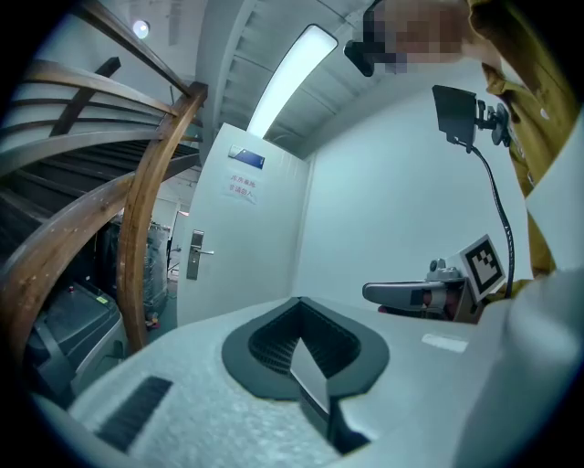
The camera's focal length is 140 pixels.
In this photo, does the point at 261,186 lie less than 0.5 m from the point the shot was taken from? No
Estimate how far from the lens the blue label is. Approx. 0.982 m
